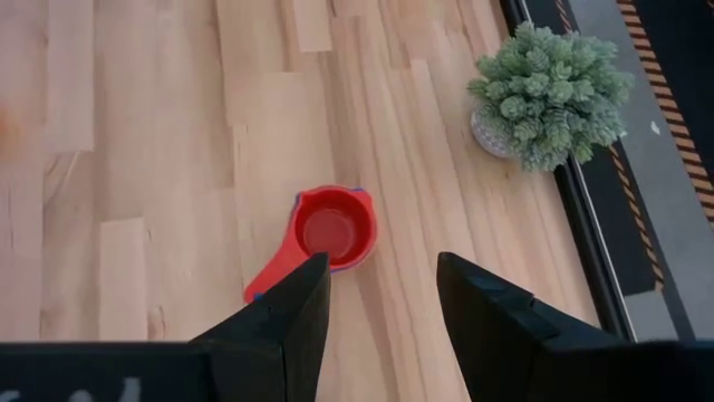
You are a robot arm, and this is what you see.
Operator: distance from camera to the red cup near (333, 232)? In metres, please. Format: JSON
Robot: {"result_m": 0.383}
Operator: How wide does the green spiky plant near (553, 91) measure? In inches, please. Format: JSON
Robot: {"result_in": 6.0}
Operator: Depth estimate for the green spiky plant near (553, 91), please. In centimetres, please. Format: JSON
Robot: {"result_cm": 32.1}
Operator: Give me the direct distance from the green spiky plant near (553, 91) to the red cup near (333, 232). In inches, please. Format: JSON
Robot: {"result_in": 9.8}
